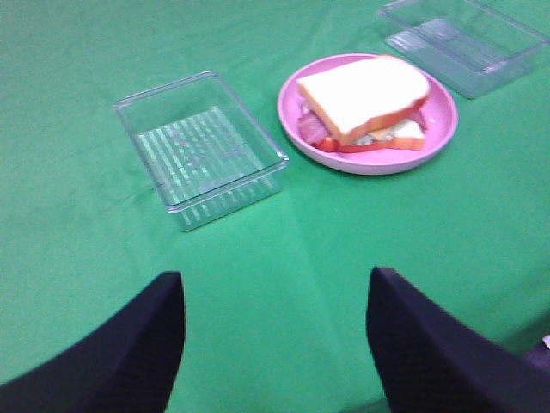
Is the sandwich located at the right of the gripper, in this picture? Return a boolean.
Answer:
true
how far away is the sandwich from the camera in this shot
Measure in centimeters.
Answer:
47.8 cm
